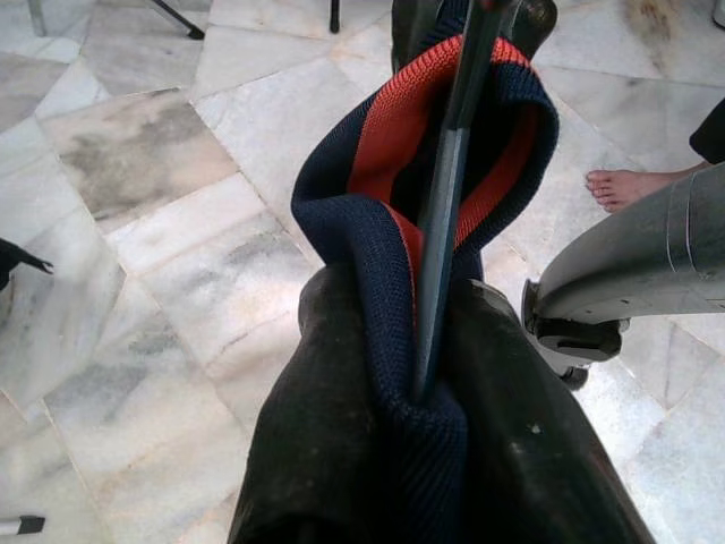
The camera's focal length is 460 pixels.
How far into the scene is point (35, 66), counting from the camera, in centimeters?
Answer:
About 111.4 centimeters.
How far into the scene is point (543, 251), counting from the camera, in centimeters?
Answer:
About 86.2 centimeters.
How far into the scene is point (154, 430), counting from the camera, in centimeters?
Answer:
About 79.5 centimeters.
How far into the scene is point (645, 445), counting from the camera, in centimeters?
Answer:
About 72.3 centimeters.
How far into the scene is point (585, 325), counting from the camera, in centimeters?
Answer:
About 41.3 centimeters.
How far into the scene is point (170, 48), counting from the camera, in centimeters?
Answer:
About 110.4 centimeters.
